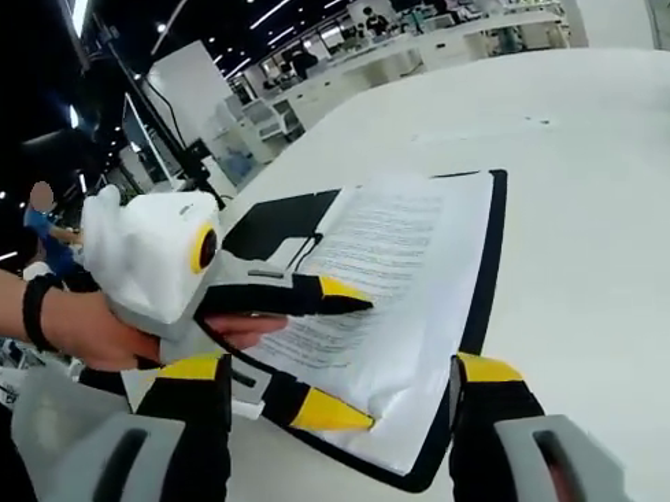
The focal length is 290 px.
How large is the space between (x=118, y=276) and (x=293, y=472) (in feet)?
0.56

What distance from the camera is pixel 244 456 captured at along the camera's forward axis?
0.19 m

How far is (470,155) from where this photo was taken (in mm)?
340

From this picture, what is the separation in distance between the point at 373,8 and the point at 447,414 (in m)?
6.39

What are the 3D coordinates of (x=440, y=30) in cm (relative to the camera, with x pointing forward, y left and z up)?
(217.1, -107.9, 221.5)

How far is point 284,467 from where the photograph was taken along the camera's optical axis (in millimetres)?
167

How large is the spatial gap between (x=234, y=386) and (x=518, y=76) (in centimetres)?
74.6

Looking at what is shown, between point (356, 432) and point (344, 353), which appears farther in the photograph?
point (344, 353)

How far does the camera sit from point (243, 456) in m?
0.19

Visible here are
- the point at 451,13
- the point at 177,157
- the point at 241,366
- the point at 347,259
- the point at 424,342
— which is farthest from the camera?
the point at 451,13

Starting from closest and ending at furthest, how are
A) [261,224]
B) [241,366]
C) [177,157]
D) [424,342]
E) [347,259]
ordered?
[241,366]
[424,342]
[347,259]
[261,224]
[177,157]

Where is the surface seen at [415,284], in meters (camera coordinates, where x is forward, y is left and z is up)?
(0.229, -0.066, -0.028)

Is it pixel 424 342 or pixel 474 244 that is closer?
pixel 424 342

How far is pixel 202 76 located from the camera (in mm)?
3688

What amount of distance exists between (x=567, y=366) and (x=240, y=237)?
0.50 m

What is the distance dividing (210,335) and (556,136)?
43.1 centimetres

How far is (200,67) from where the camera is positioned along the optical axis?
366.1 centimetres

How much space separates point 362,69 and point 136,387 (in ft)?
9.95

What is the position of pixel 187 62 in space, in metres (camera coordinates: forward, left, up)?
(3.495, 2.411, 2.999)

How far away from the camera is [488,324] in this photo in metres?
0.18

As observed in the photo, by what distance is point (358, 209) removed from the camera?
358mm

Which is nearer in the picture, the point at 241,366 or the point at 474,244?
the point at 241,366

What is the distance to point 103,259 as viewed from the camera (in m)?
0.11
